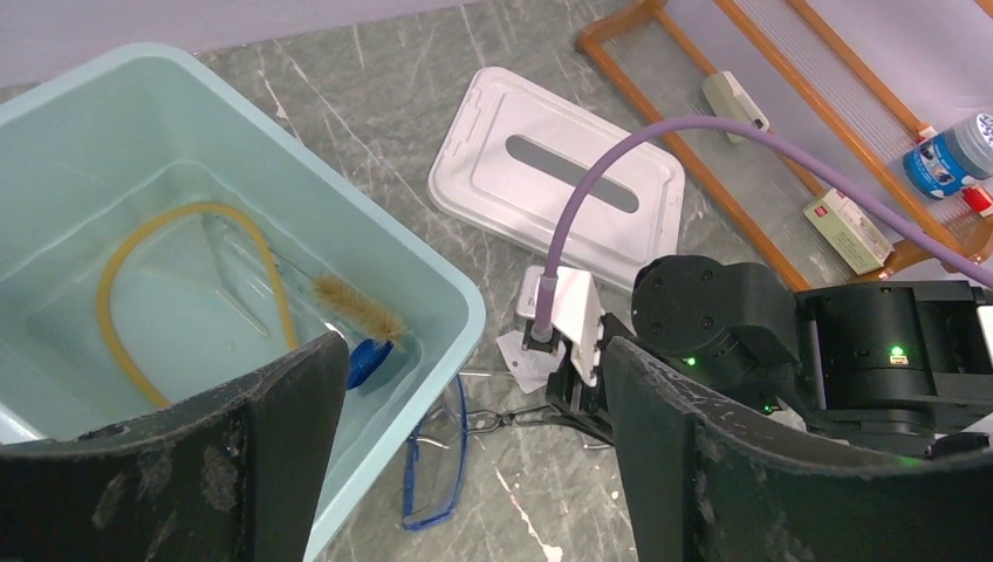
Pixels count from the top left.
From the wrist camera's view, which side of the tubing at (201, 207) faces toward the gripper: left or right?
=> Right
To keep the part of the teal bin at (136, 139) in the shot while discarding one half, left or right, which half goes?
=> Right
A vertical line starts at the photo's centre and slides sideways. To reach a side edge without ever crossing the tubing at (201, 207), which way should it slide, right or left?
=> Right
Scanning this image left to right, as in English, would you reach the teal bin at (136, 139) before or after the centre?
=> Before
